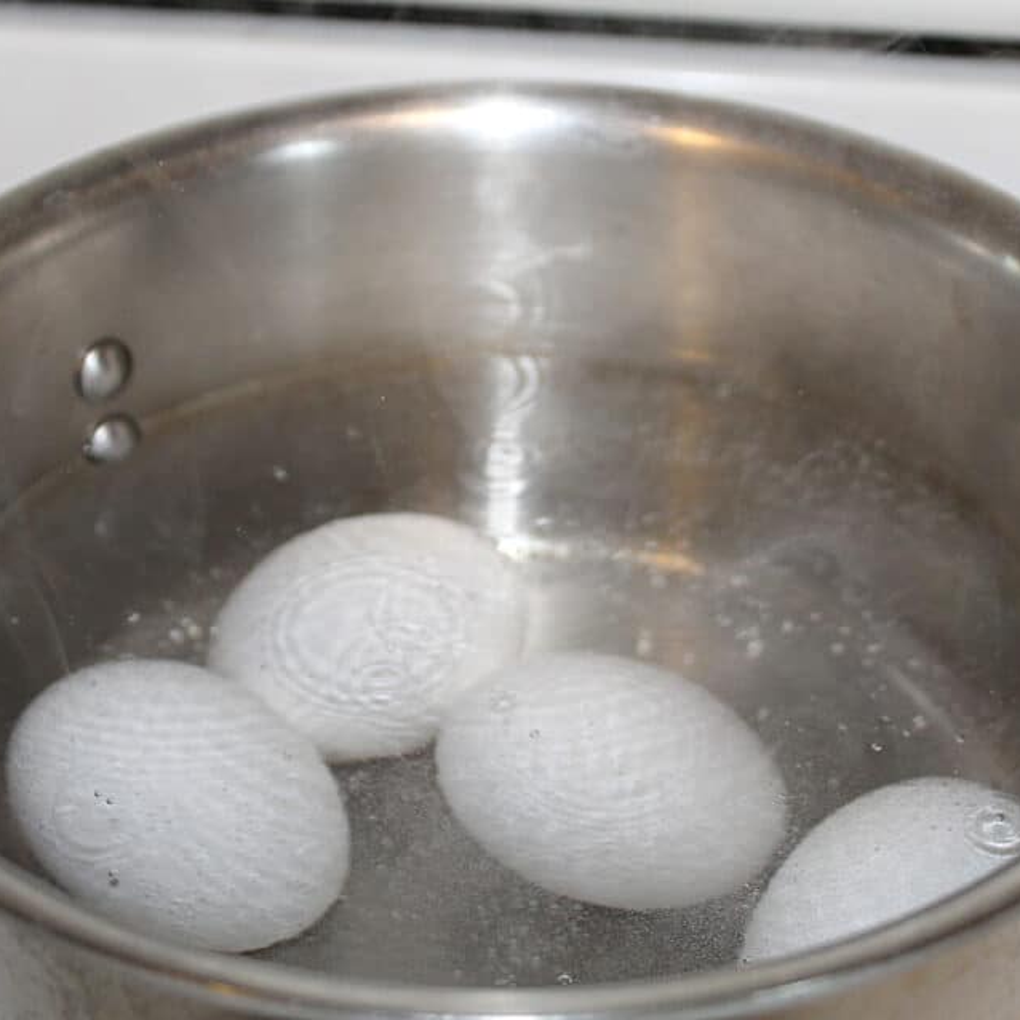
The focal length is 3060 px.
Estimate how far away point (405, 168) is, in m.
0.540
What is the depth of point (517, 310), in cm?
56.3
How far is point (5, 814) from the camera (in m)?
0.476
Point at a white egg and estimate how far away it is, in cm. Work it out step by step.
Location: (613, 780)
Opposite edges: (442, 733), (779, 830)
Size in pixels = √((779 − 442)² + (830 − 733)²) = 351 px
Actual size ≈ 5.6 cm
Distance from the camera = focal length × actual size / size in pixels = 3060 × 5.6 / 351 = 48.8 cm
